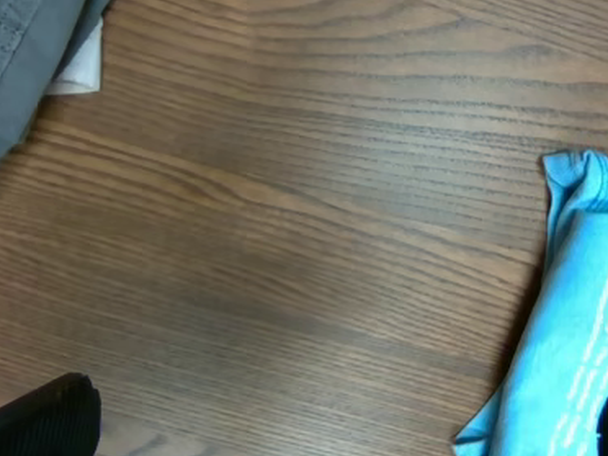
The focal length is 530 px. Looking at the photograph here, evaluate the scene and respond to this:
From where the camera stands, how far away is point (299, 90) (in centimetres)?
29.9

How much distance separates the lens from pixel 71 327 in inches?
12.56

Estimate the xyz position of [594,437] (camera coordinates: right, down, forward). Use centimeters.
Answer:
(16.9, 12.2, 29.5)

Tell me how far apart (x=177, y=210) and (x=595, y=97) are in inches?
9.92

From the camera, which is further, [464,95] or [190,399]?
[190,399]

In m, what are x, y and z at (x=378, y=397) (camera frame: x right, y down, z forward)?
(0.046, 0.103, 0.321)

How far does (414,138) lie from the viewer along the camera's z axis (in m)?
0.301

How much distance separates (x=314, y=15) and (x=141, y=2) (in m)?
0.094

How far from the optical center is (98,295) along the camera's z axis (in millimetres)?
316

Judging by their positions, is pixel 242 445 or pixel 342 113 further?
pixel 242 445

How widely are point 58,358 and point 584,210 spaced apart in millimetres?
314

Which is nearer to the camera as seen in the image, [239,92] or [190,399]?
[239,92]

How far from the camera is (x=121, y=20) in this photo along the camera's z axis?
0.296m

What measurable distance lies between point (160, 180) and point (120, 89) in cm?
5.4

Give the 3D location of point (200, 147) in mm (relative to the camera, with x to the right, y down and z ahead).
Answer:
(-58, -45, 304)

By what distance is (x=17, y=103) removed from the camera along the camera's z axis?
25.0cm

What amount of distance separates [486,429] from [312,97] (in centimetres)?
22.5

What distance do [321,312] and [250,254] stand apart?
0.176 feet

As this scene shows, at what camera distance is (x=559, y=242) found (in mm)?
298

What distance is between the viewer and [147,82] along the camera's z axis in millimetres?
300

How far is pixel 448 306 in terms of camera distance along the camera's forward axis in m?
0.313
